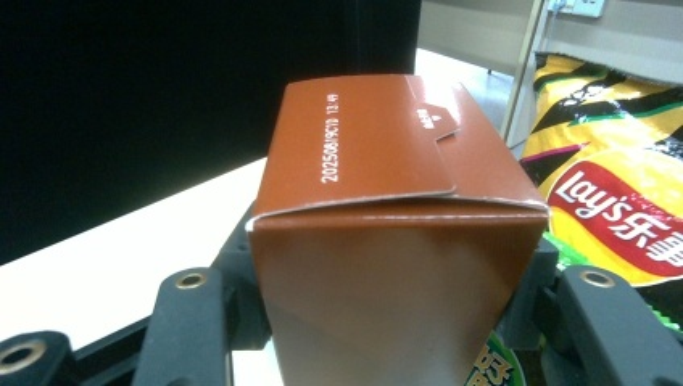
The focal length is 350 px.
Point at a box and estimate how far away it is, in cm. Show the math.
Location: (397, 224)
Edge pixels: (248, 230), (542, 230)
Span in pixels = 542 - 248 = 294 px
Real span: about 5.1 cm
Distance = focal length * real span / span in pixels = 350 * 5.1 / 294 = 6.1 cm
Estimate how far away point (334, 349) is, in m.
0.083
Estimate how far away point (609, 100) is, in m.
0.155
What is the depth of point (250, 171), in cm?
47.2
